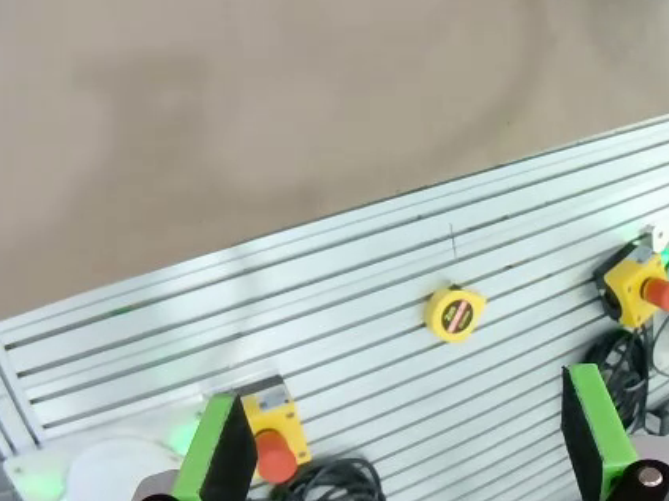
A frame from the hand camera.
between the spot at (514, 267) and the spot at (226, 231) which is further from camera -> the spot at (514, 267)
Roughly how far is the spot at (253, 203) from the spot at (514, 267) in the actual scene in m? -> 0.37 m
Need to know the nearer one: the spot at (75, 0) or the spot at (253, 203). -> the spot at (75, 0)
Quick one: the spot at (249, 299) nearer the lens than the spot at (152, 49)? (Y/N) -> N
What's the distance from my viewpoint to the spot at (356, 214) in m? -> 0.56 m
